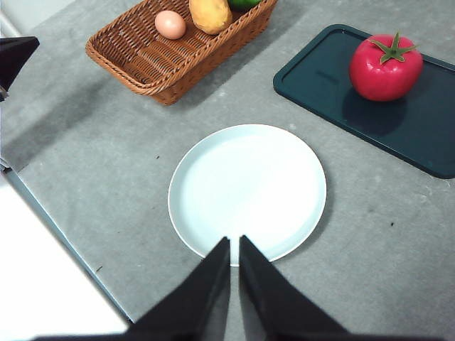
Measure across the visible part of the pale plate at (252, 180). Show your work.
Actual span ≈ 18.3 cm
Opposite edges: (169, 205), (325, 183)
Apparent span = √((325 - 169)² + (205 - 183)²) = 158 px
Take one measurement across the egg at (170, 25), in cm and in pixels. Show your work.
Actual span ≈ 5.0 cm
Opposite edges: (155, 25), (185, 25)
Apparent span = 185 - 155 = 30 px
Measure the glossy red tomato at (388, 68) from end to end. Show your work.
Actual span ≈ 7.7 cm
Opposite edges: (355, 52), (415, 82)
Apparent span = √((415 - 355)² + (82 - 52)²) = 67 px
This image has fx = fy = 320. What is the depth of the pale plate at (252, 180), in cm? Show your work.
Depth = focal length · actual span / apparent span = 320 · 18.3 / 158 = 37.1 cm
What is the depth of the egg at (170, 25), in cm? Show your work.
Depth = focal length · actual span / apparent span = 320 · 5.0 / 30 = 53.3 cm
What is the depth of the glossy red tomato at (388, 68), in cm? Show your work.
Depth = focal length · actual span / apparent span = 320 · 7.7 / 67 = 36.8 cm
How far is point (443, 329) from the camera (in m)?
0.284
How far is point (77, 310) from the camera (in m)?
0.357
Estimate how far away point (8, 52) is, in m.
0.408
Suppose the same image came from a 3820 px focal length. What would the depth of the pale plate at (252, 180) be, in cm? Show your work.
Depth = focal length · actual span / apparent span = 3820 · 18.3 / 158 = 442.4 cm
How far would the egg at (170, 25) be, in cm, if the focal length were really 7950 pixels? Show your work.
Depth = focal length · actual span / apparent span = 7950 · 5.0 / 30 = 1325.0 cm
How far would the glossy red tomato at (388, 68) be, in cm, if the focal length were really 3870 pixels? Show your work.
Depth = focal length · actual span / apparent span = 3870 · 7.7 / 67 = 444.8 cm
